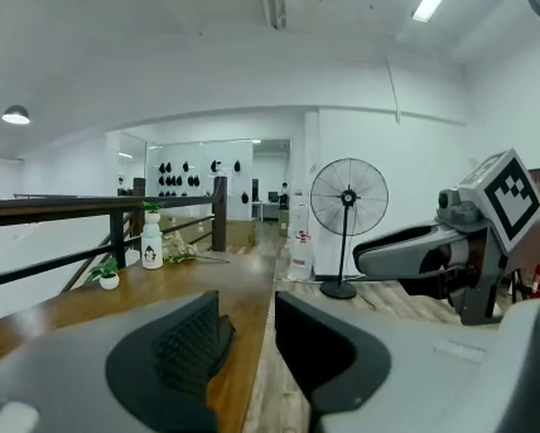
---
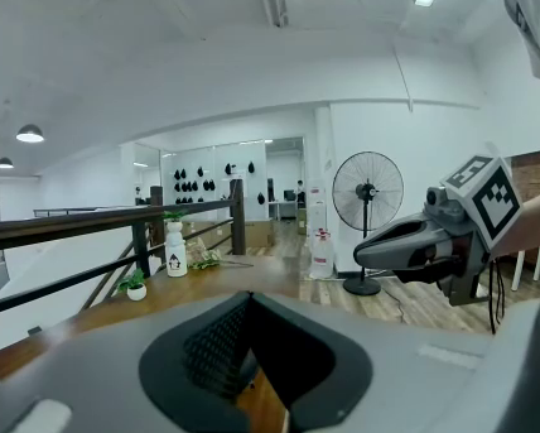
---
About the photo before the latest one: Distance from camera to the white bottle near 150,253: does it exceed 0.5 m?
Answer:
yep
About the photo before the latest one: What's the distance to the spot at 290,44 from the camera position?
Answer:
The z-distance from the camera to the spot at 290,44 is 1.93 m.
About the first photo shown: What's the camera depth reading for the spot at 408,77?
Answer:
The z-distance from the camera to the spot at 408,77 is 1.88 m.
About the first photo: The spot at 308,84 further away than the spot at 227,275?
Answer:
yep
